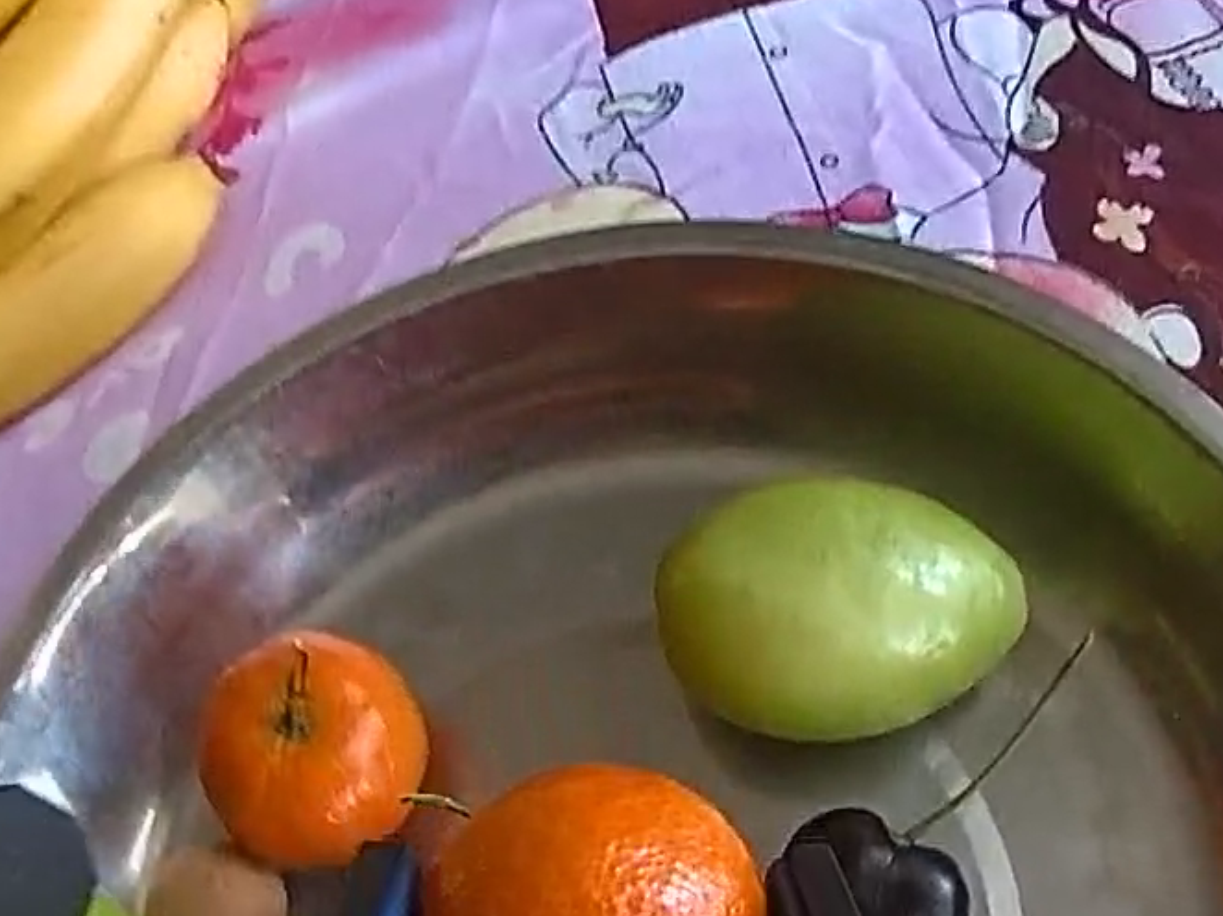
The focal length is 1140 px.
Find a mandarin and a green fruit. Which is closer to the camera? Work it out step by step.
Mandarin: at (595, 909), depth ~ 10.6 cm
Green fruit: at (821, 610), depth ~ 15.3 cm
Compare the depths: 10.6 < 15.3
Answer: mandarin
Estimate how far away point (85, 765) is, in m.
0.186
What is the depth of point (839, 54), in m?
0.246
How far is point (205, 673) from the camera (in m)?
0.200
